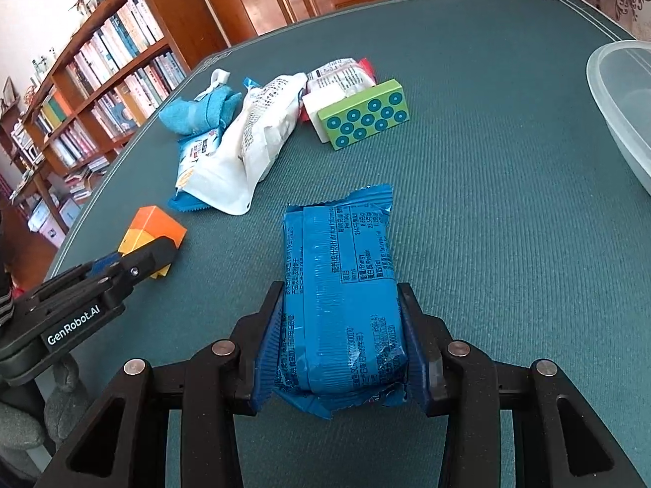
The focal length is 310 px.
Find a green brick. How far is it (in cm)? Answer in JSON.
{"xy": [375, 109], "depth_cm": 19.9}
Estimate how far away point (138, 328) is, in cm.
17.2
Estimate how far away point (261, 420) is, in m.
0.113
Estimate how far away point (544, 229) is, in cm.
12.5
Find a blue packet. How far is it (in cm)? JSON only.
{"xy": [342, 356], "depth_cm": 8.9}
